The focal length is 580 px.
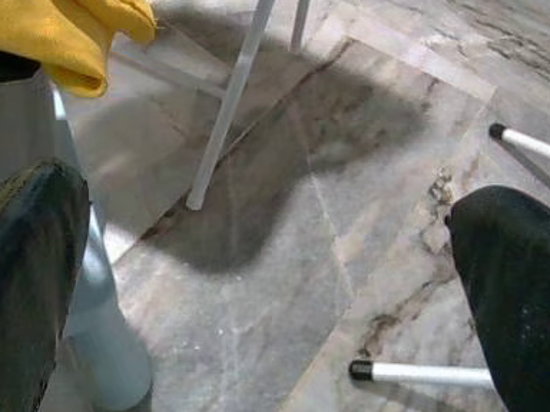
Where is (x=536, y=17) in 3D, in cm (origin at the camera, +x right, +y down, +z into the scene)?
(55.9, -40.5, 127.7)

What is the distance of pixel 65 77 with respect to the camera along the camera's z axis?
0.225 m

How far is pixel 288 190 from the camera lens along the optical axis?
0.924 meters

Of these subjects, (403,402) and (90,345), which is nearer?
(90,345)

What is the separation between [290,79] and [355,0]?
287 mm

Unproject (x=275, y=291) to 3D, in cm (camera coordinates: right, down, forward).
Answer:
(0.0, 12.2, 83.4)

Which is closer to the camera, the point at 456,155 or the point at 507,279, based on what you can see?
the point at 507,279

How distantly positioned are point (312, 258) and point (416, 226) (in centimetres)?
18.2

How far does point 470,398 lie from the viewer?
0.808 metres

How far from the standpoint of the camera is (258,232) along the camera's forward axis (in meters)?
0.877

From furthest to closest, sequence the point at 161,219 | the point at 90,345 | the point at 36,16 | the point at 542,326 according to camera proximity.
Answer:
the point at 161,219 → the point at 90,345 → the point at 36,16 → the point at 542,326

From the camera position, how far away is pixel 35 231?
75 millimetres

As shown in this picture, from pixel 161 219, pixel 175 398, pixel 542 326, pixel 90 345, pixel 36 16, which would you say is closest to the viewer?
pixel 542 326

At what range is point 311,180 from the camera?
3.091ft

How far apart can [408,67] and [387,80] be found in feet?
0.204

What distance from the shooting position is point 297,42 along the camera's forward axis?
3.507ft

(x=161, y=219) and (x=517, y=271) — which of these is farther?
(x=161, y=219)

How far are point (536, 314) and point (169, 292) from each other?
75.2 centimetres

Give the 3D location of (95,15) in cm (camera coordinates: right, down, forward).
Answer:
(-7.9, -8.4, 24.6)

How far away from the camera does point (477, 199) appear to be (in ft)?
0.338

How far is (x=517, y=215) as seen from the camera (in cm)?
9.0

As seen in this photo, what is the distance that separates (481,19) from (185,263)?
2.773 ft

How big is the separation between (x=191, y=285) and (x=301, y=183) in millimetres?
249
